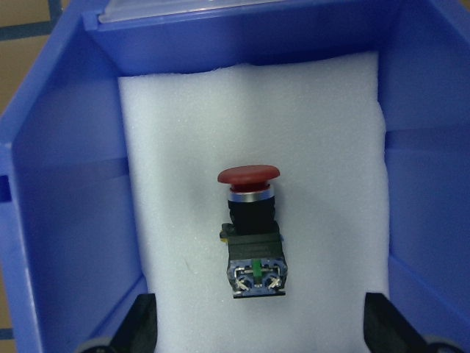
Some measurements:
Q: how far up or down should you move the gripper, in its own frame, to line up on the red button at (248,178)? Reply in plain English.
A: The up/down move of the end effector in its own frame that lines it up with the red button at (248,178) is 0.053 m up.
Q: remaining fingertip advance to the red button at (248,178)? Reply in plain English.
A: The gripper's remaining advance to be level with the red button at (248,178) is 0.044 m.
